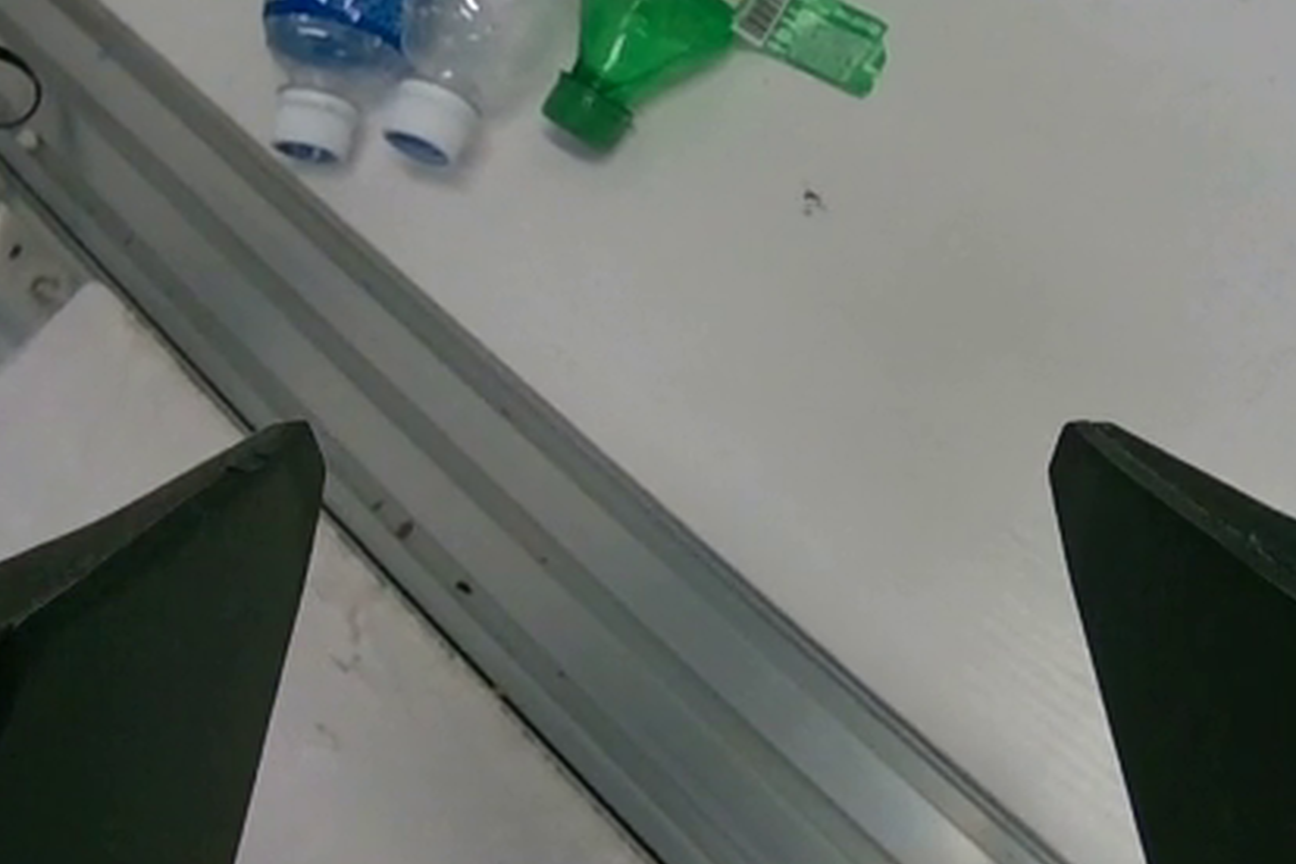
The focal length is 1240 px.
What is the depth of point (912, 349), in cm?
40.8
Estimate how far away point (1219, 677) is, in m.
0.102
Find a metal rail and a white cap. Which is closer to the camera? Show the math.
Metal rail: at (846, 856), depth ≈ 35.6 cm
White cap: at (427, 120), depth ≈ 44.3 cm
Depths: 35.6 < 44.3
Closer to the camera: metal rail
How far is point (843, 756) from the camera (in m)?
0.367
